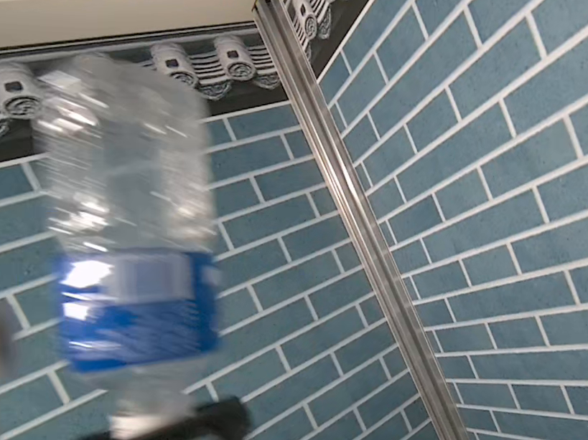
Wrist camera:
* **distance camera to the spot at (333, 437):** 26 inches.
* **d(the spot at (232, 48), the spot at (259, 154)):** 6 inches.
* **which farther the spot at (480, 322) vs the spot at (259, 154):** The spot at (259, 154).
